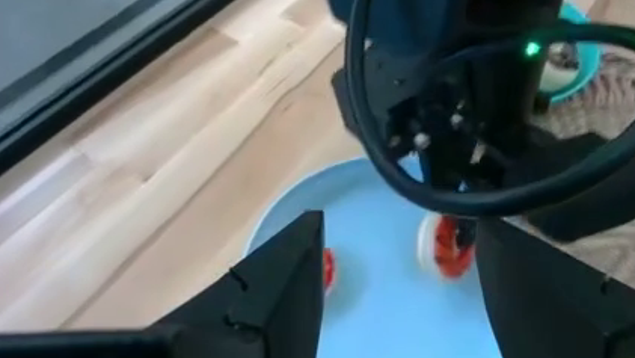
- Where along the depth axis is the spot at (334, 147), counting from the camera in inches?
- 15.8in
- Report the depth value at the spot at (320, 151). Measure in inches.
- 15.7in
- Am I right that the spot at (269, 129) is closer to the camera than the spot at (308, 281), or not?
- nope
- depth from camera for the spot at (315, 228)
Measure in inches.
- 3.8in
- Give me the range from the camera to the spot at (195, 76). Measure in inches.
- 17.8in
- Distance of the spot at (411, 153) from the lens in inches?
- 8.5in
